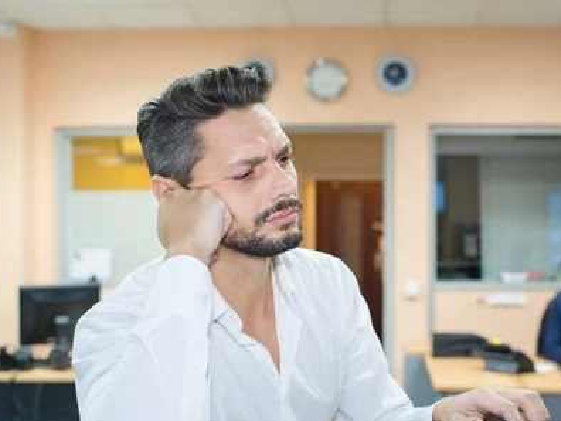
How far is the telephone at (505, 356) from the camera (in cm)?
379.1
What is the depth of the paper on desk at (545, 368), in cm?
382.8
